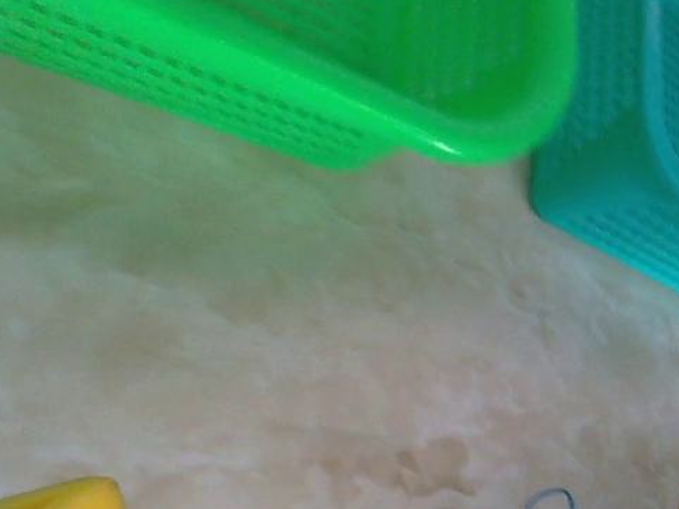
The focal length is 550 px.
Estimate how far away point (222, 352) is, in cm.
21.6
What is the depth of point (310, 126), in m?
0.20
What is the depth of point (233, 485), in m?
0.21
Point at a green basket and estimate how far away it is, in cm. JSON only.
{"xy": [331, 65], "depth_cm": 15.4}
